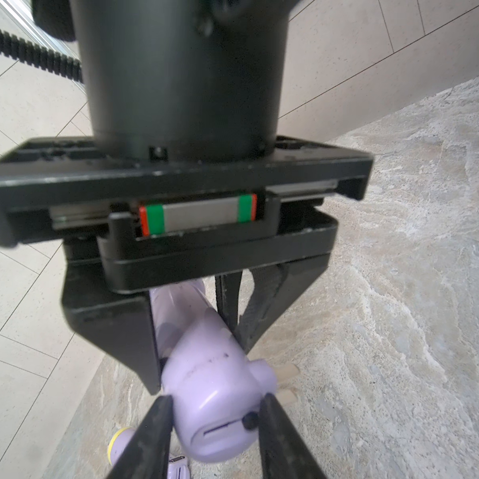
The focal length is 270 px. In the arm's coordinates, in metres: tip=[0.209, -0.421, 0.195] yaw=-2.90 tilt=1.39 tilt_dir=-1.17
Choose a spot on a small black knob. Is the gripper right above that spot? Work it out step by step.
Small black knob: at (249, 421)
Where the gripper would land: (217, 403)
Gap right in the picture ≈ 0.003 m
Gap up in the picture ≈ -0.003 m
Picture right, in the arm's axes = (cos(yaw), sin(yaw)) = (cos(-2.90), sin(-2.90)) = (-0.971, -0.239)
Picture up, in the arm's axes = (-sin(yaw), cos(yaw)) = (0.239, -0.971)
Move = gap right · picture right + gap up · picture up = 0.003 · (-0.971, -0.239) + (-0.003) · (0.239, -0.971) = (-0.004, 0.002) m
Target = tip + move = (0.209, -0.421) + (-0.004, 0.002) = (0.205, -0.419) m
Length of the move = √((-0.004)² + 0.002²) = 0.004 m
Lined up (within 0.02 m)? 0.004 < 0.02, so yes
